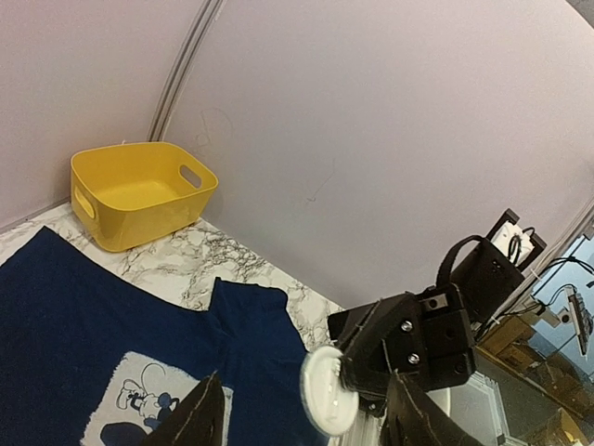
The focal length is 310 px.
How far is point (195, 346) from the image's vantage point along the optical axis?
46.8 centimetres

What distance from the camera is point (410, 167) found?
25.33 inches

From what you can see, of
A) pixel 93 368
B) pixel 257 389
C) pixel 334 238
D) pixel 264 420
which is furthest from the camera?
pixel 334 238

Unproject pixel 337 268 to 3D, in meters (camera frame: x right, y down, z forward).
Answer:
(0.087, 0.100, 0.782)

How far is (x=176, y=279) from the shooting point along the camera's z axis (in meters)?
0.565

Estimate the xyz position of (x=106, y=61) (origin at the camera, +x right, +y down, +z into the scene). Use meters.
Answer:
(-0.371, -0.316, 0.453)

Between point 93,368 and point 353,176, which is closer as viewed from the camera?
point 93,368

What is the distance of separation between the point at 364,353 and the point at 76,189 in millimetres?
579

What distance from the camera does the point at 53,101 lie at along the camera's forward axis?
39.1 cm

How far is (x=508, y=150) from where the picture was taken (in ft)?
1.857

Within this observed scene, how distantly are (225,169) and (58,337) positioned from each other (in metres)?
0.547

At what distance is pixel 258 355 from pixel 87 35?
0.635 metres

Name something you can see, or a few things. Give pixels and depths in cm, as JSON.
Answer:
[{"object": "brooch", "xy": [327, 390], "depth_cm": 12.2}]

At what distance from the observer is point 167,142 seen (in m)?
0.779

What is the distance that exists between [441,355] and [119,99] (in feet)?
2.342

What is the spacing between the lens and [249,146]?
72.4 centimetres

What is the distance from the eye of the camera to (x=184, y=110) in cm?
73.2

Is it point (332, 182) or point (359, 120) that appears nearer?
point (359, 120)
